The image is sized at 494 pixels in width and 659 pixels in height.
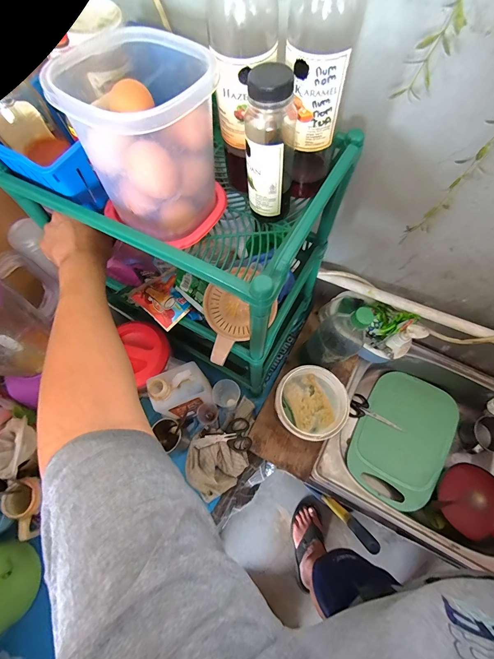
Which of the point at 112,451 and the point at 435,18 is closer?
the point at 112,451

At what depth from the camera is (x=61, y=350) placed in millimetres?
314

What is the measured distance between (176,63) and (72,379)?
32.9 cm

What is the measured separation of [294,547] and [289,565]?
0.210 ft

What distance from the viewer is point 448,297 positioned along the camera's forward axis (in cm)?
60.7

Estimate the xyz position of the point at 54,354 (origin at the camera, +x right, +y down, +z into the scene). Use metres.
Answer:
(-0.194, 0.025, 0.312)

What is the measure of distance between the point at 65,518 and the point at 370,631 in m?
0.201

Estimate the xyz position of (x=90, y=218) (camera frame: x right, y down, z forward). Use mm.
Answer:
(-174, -123, 345)

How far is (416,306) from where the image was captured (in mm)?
611

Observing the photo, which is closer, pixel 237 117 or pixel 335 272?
pixel 237 117

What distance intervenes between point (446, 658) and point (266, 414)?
494 millimetres

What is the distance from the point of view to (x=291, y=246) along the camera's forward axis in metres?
0.299

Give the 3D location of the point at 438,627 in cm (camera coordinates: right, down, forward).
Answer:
(13.1, 20.4, 21.1)

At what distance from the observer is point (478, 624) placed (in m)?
0.241

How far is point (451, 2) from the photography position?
289 millimetres

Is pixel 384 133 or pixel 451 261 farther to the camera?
pixel 451 261

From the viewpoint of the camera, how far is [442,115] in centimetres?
36.5

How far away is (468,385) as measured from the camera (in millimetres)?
757

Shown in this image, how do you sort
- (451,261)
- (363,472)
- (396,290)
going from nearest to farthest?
1. (451,261)
2. (396,290)
3. (363,472)

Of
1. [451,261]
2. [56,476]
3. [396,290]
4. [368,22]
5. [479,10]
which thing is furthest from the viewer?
[396,290]

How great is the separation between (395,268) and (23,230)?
659 millimetres

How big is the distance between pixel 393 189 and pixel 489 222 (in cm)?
14.0

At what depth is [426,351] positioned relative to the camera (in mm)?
759
